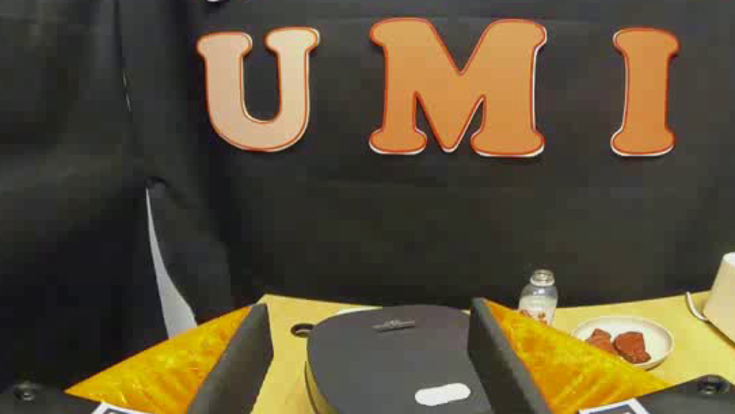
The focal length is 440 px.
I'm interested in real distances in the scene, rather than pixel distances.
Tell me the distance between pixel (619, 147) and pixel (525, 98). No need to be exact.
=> About 25 centimetres apart.
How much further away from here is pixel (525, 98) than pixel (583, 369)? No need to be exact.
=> Around 72 centimetres deeper.
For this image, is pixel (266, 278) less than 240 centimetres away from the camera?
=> yes
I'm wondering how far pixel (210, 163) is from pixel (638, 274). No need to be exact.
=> They're about 113 centimetres apart.
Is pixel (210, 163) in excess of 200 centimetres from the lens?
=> no
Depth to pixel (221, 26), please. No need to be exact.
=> 92 centimetres.
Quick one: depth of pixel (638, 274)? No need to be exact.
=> Roughly 88 centimetres.
